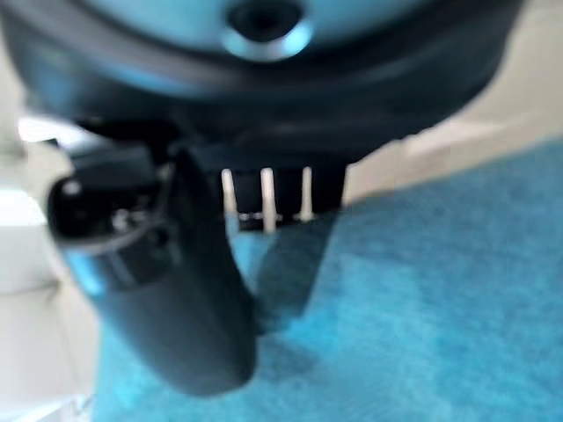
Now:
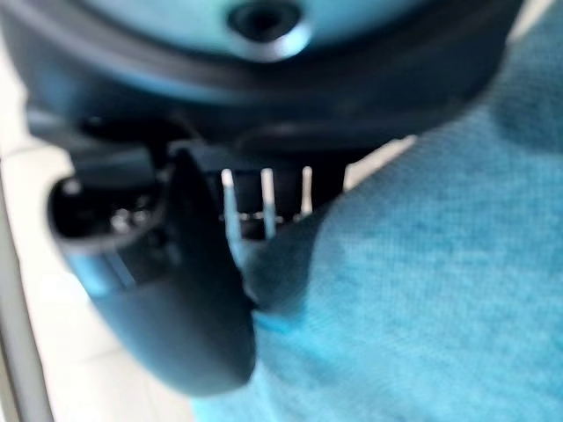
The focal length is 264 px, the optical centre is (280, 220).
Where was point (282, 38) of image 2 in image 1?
moved
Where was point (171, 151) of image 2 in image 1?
on the gripper
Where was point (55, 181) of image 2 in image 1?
on the gripper
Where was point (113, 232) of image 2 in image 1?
on the gripper
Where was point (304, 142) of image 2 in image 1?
on the gripper
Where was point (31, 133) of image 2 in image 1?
moved
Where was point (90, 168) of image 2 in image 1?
on the gripper
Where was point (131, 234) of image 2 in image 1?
on the gripper
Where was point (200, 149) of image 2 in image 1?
on the gripper
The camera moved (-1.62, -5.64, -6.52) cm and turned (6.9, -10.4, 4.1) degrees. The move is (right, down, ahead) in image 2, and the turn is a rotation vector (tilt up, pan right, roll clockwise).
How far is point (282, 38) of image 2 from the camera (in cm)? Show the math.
Match in image 1: it moved, so can't triangulate
Depth by eye ≈ 4.4 cm
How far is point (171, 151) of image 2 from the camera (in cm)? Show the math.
Match in image 1: it moves with the camera, so can't triangulate
Depth by eye ≈ 6.4 cm
